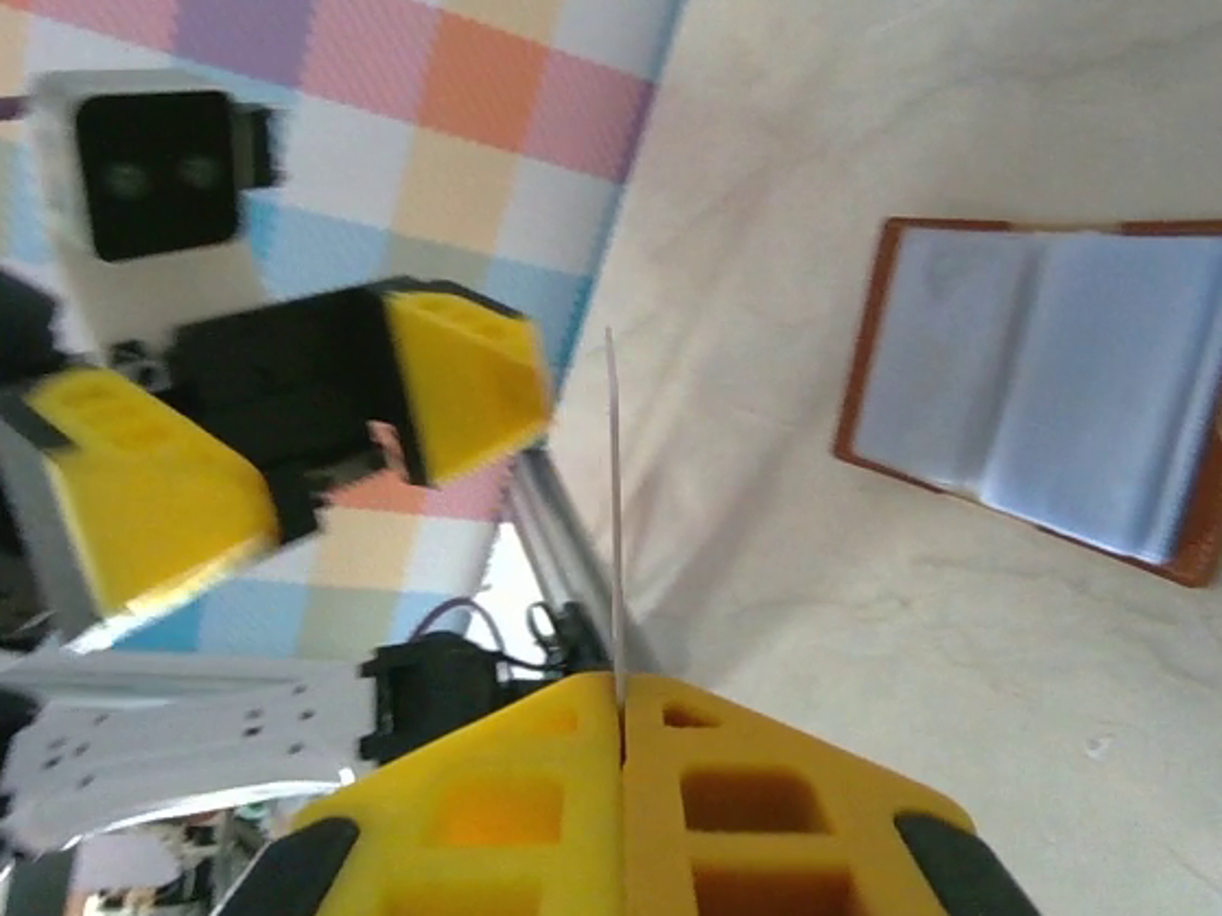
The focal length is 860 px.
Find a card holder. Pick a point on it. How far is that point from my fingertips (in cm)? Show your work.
Where the fingertips would meet: pixel (622, 724), depth ≈ 9.3 cm
Card holder: pixel (1048, 374), depth ≈ 28.7 cm
Forward = object depth − fingertip depth = 28.7 − 9.3 = 19.4 cm
Right of the fingertips ≈ 14.6 cm
Down from the fingertips ≈ -4.4 cm
Straight-line distance = √(forward² + right² + down²) = √(19.4² + 14.6² + (-4.4)²) = 24.7 cm
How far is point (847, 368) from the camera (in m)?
0.40
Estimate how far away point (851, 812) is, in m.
0.06
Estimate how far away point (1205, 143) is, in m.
0.26
